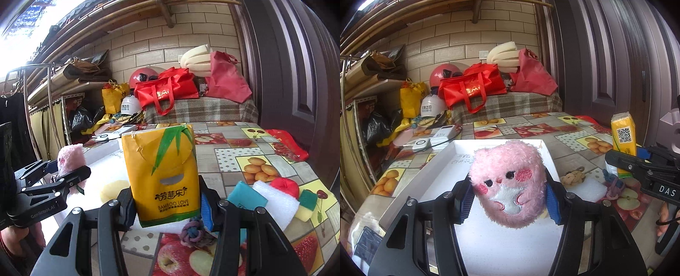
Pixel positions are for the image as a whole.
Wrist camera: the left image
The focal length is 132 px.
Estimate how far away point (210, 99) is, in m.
0.739
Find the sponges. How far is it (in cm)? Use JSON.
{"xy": [274, 199], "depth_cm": 12.7}
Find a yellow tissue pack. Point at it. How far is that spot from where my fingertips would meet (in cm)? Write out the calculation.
Where the fingertips would meet: at (169, 180), depth ≈ 12.9 cm
Yellow tissue pack: at (163, 174), depth ≈ 8.9 cm
Forward = object depth - fingertip depth = 8.9 - 12.9 = -4.0 cm
Right of the fingertips ≈ -0.5 cm
Down from the fingertips ≈ -1.6 cm
Straight-line distance = √(forward² + right² + down²) = √((-4.0)² + (-0.5)² + (-1.6)²) = 4.3 cm
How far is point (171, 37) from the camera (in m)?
0.881
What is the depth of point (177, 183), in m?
0.090
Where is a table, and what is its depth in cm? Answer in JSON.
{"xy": [233, 157], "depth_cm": 33.5}
